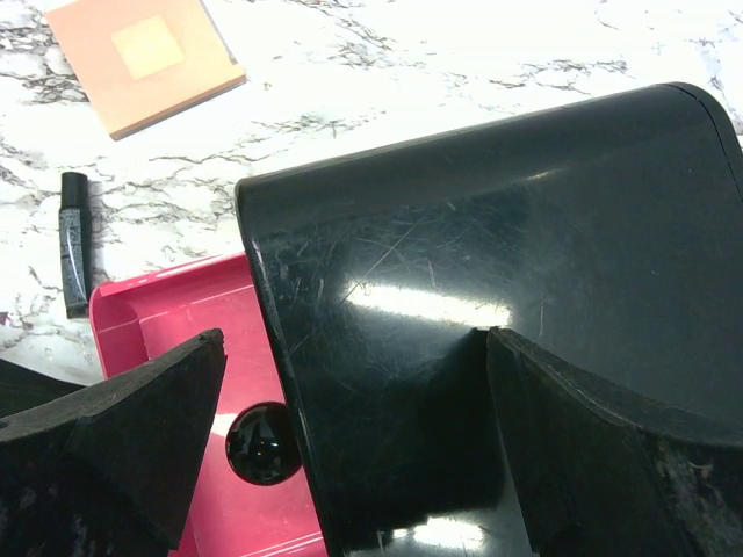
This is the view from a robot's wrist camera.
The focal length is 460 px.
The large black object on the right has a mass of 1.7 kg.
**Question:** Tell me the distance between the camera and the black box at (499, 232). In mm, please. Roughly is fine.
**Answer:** 150 millimeters

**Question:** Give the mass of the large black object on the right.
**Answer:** The large black object has a mass of 1.7 kg.

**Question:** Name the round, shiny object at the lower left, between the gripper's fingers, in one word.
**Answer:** Ball

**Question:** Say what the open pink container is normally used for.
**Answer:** Holding or storing things.

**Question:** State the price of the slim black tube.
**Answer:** I can't tell the tube's price from the photo.

